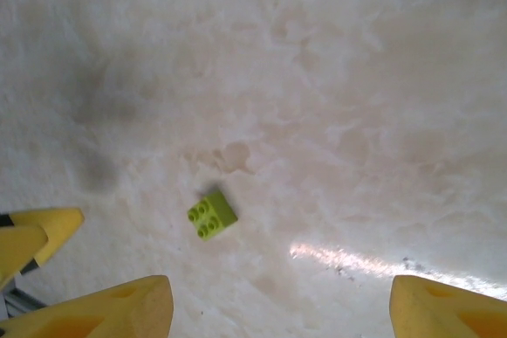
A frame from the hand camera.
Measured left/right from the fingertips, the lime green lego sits 57 mm left.
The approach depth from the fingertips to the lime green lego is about 176 mm.
